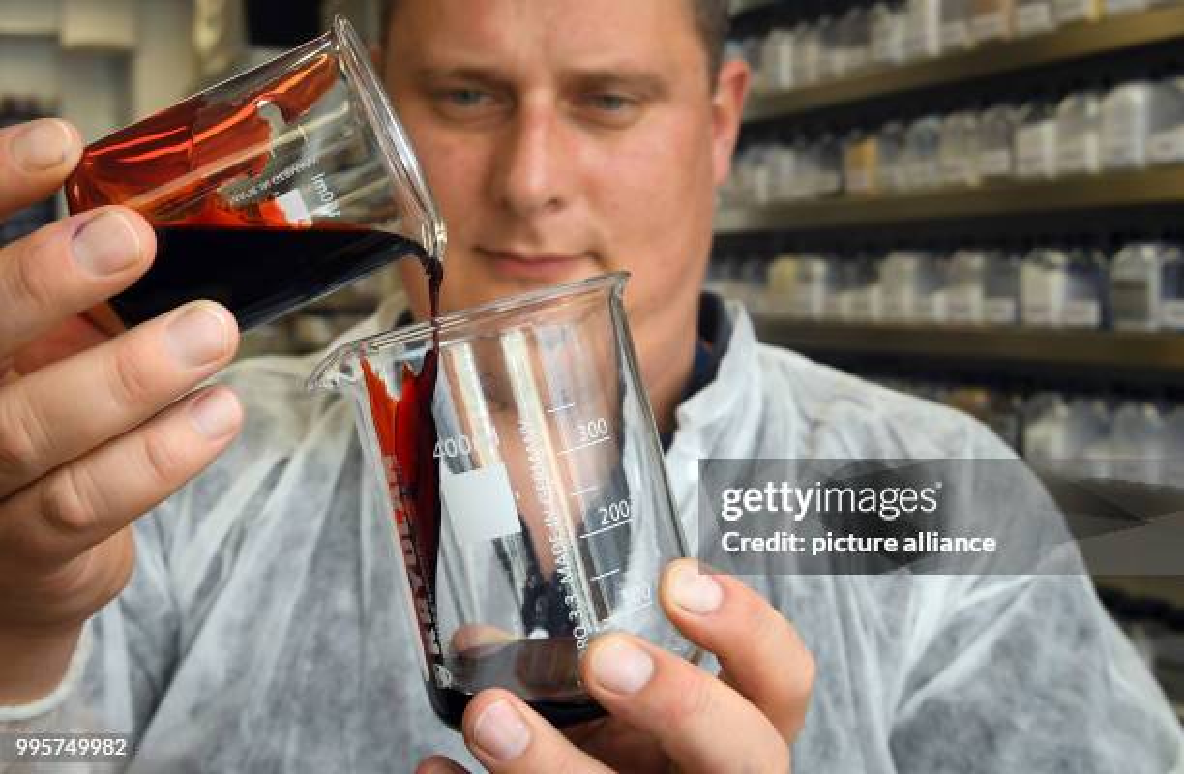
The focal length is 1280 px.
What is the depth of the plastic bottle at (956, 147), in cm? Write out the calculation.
Edges: (958, 112), (959, 182)
True size ≈ 16.2 cm
Apparent size = √((959 − 958)² + (182 − 112)²) = 70 px
Distance = focal length × true size / apparent size = 1280 × 16.2 / 70 = 296.2 cm
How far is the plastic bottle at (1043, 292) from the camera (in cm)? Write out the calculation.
Edges: (1044, 249), (1042, 326)
True size ≈ 16.2 cm
Apparent size = √((1044 − 1042)² + (326 − 249)²) = 77 px
Distance = focal length × true size / apparent size = 1280 × 16.2 / 77 = 269.3 cm
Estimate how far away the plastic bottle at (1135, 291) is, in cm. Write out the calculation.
Edges: (1135, 243), (1134, 330)
True size ≈ 16.7 cm
Apparent size = √((1135 − 1134)² + (330 − 243)²) = 87 px
Distance = focal length × true size / apparent size = 1280 × 16.7 / 87 = 245.7 cm
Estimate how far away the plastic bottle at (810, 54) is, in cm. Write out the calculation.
Edges: (808, 23), (808, 83)
True size ≈ 16.0 cm
Apparent size = 83 − 23 = 60 px
Distance = focal length × true size / apparent size = 1280 × 16.0 / 60 = 341.3 cm
